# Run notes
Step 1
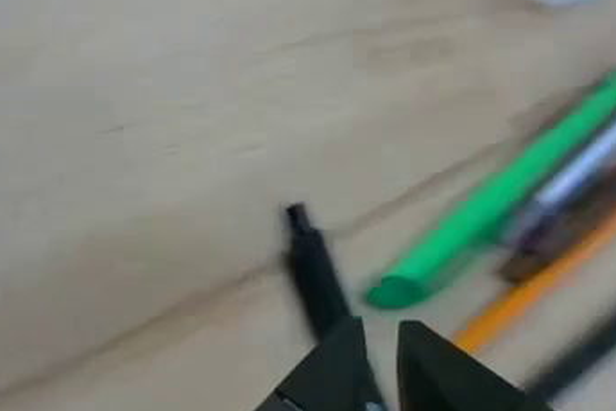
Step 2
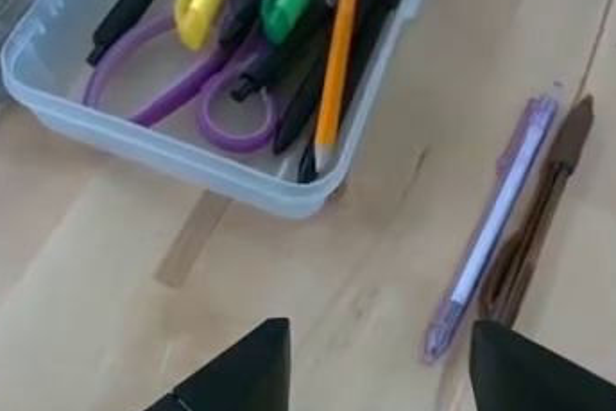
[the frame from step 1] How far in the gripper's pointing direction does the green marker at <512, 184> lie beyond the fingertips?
Approximately 0.11 metres.
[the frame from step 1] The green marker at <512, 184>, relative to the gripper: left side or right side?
Right, judging by the image.
